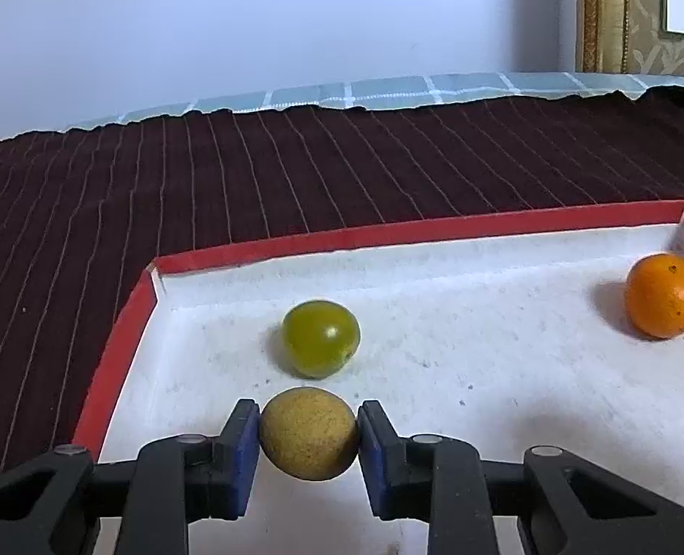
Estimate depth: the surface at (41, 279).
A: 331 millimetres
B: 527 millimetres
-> A: 331 millimetres
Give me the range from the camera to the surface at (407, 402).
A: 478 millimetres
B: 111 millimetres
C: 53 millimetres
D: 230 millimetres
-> D: 230 millimetres
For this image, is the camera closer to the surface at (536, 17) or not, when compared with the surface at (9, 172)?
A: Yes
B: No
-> B: No
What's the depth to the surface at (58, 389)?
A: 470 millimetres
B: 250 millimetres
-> B: 250 millimetres
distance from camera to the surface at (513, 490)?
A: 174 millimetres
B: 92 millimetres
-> B: 92 millimetres
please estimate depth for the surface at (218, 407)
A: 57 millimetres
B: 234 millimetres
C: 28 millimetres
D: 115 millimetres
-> B: 234 millimetres
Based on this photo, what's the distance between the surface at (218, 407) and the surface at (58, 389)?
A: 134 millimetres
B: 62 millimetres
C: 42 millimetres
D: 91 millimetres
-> D: 91 millimetres
